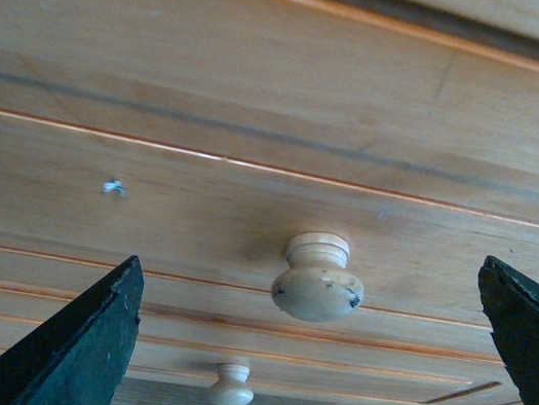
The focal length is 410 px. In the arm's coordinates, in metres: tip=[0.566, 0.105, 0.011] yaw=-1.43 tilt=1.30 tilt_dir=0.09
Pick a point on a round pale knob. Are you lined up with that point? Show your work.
Round pale knob: at (230, 393)
Where the gripper would land if lowered vertically: (299, 272)
Offset right in the image ≈ 0.003 m
Offset up in the image ≈ 0.014 m, ignoring height (the point only appears below the landing spot because of the viewpoint)
Image right, in the arm's axes = (cos(yaw), sin(yaw)) = (cos(-1.43), sin(-1.43)) = (0.140, -0.990)
Image up, in the arm's axes = (-sin(yaw), cos(yaw)) = (0.990, 0.140)
Move = offset right × image right + offset up × image up = 0.003 × (0.140, -0.990) + 0.014 × (0.990, 0.140) = (0.014, -0.001) m
New position = tip + move = (0.566, 0.105) + (0.014, -0.001) = (0.580, 0.104) m
Length of the move = √(0.014² + (-0.001)²) = 0.014 m
Lined up (within 0.02 m)? 0.014 < 0.02, so yes
